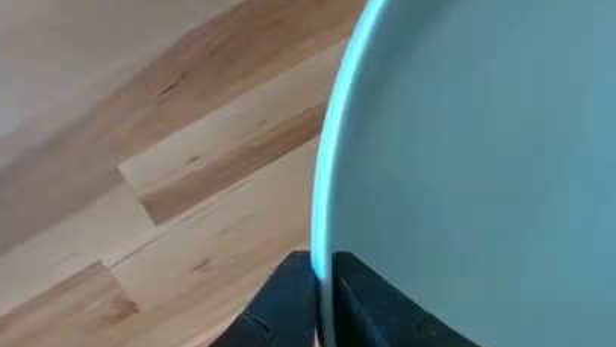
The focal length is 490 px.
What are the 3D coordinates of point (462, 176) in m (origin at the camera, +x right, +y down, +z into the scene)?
(0.040, 0.001, 0.130)

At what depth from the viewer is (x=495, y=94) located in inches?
5.11

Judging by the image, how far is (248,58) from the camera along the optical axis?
0.891 ft

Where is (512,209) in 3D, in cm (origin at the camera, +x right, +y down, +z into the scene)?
(5.7, 1.0, 13.9)

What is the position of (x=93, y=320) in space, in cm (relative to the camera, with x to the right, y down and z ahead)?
(-13.4, 9.1, 29.4)

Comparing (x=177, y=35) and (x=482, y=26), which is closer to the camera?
(x=482, y=26)

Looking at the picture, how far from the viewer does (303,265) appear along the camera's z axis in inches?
3.76

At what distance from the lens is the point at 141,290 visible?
0.975 ft

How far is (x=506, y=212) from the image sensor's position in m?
0.138

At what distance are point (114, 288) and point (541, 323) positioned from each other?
0.786 ft

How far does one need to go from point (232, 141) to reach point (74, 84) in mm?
89

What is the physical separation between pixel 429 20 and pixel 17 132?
225 millimetres

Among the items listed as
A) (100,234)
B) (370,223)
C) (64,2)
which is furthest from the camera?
(100,234)

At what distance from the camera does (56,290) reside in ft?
0.924

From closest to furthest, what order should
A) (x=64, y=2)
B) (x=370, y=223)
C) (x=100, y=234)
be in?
(x=370, y=223), (x=64, y=2), (x=100, y=234)

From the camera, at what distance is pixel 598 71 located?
0.139m

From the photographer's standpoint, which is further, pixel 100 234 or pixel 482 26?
pixel 100 234

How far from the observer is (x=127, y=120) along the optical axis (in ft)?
0.865

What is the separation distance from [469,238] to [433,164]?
24 mm

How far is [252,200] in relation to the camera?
29.9 cm

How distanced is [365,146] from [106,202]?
0.205 meters

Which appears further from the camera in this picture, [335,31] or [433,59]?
[335,31]

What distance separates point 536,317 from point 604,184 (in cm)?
4.4
